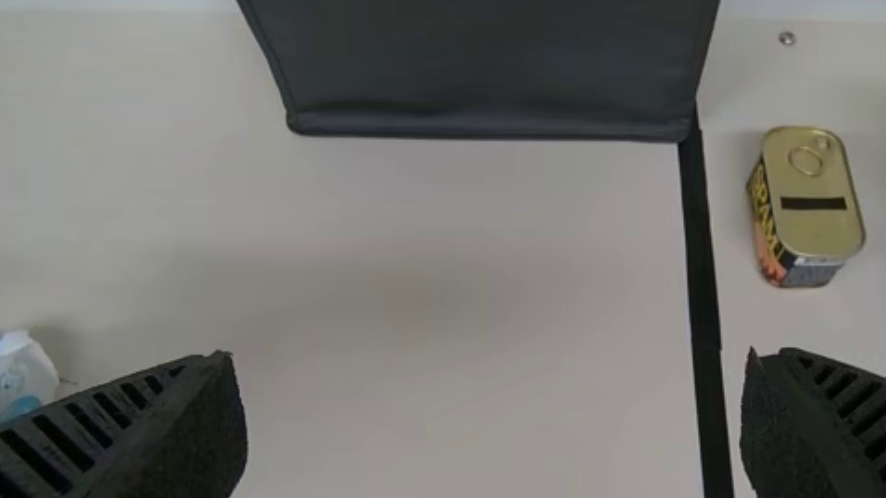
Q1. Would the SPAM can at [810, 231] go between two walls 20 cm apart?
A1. Yep

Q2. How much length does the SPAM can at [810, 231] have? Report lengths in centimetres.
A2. Approx. 10.8 cm

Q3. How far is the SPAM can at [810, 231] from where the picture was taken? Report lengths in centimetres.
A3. Approx. 45.5 cm

